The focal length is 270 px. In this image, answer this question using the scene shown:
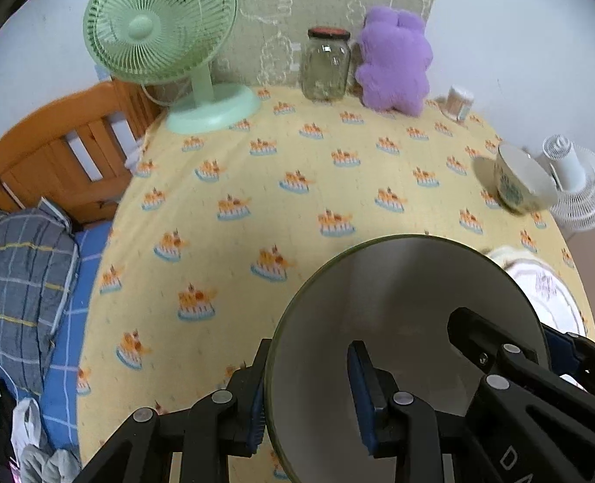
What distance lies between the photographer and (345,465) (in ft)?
0.270

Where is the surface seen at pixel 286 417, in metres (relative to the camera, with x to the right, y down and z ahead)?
(-0.005, 0.061, 0.078)

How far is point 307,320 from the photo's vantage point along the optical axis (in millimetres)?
101

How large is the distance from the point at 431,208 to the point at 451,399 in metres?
0.253

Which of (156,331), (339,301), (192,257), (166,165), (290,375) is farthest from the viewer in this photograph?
(166,165)

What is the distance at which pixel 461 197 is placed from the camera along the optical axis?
324mm

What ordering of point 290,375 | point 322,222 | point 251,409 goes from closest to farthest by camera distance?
point 251,409
point 290,375
point 322,222

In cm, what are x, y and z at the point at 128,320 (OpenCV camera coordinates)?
(-17.2, 7.3, 22.1)

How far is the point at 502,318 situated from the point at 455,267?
1.43 inches

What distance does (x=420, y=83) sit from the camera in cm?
38.3

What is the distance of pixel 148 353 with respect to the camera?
205mm

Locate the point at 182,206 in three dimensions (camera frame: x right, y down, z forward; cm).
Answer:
(-13.8, -4.5, 30.0)

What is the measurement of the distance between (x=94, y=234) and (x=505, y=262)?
0.944m

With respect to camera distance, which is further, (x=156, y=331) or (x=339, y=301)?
(x=156, y=331)

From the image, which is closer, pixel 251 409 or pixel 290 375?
pixel 251 409

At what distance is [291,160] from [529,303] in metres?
0.314

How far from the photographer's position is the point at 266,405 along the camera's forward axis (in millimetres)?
76

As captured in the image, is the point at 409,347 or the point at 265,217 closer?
the point at 409,347

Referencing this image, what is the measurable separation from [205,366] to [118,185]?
67.4 centimetres

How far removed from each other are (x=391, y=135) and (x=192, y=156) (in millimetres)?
308

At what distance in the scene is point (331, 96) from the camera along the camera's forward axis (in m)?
0.441

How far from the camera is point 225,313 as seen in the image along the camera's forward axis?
0.754 ft

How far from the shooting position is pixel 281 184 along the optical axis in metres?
0.320
